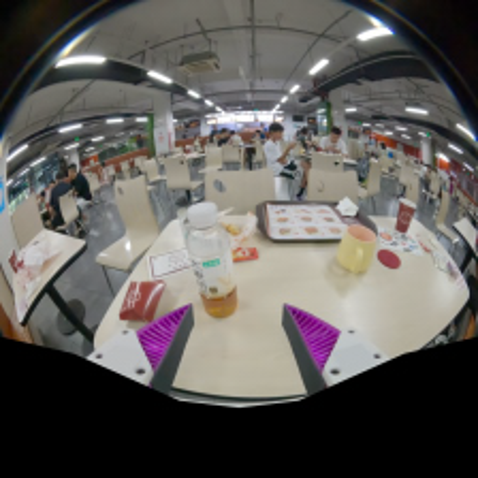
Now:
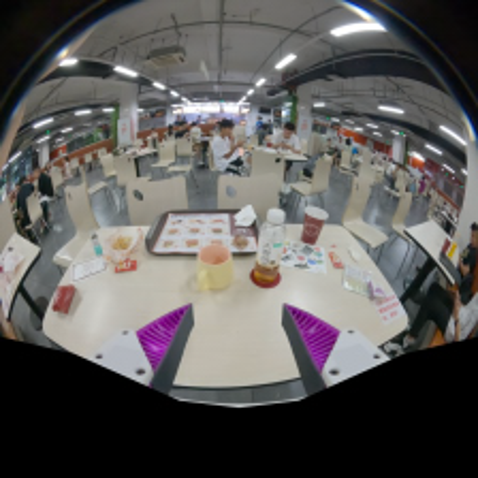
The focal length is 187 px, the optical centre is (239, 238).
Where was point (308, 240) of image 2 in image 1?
[403, 228]
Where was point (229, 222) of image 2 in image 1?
[334, 213]
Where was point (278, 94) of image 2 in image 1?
[310, 101]
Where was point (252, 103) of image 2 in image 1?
[285, 111]
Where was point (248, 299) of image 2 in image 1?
[387, 279]
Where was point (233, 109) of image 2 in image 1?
[267, 118]
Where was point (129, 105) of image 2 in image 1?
[163, 114]
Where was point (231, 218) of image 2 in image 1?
[334, 209]
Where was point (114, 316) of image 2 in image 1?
[249, 318]
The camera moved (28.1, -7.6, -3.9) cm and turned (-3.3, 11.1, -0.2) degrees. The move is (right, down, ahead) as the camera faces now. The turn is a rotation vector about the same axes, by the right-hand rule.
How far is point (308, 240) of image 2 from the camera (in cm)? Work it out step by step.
Same point in image 1: (403, 228)
Lens distortion: too large to triangulate
Depth by eye ≈ 66.8 cm
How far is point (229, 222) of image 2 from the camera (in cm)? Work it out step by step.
Same point in image 1: (334, 213)
Lens distortion: too large to triangulate
Depth by eye ≈ 75.6 cm
